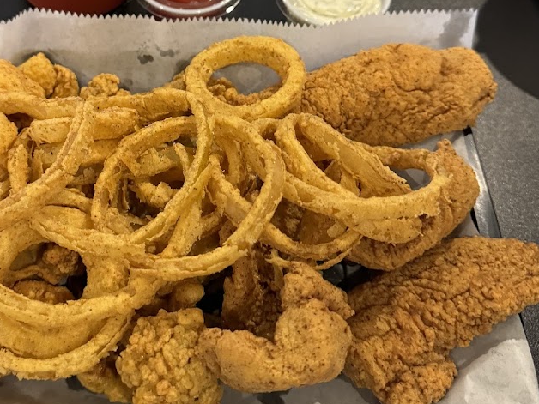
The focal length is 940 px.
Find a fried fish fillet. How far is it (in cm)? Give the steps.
Location: (401, 93)
Endpoints: (301, 100), (495, 84)
Size in pixels = √((495 - 301)² + (100 - 84)²) = 195 px
True size ≈ 9.1 cm
Distance = focal length · true size / size in pixels = 940 · 9.1 / 195 = 43.9 cm
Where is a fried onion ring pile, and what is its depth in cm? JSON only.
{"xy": [138, 238], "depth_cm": 38.0}
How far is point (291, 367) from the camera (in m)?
0.353
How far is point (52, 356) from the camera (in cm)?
37.9
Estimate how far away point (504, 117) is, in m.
0.494
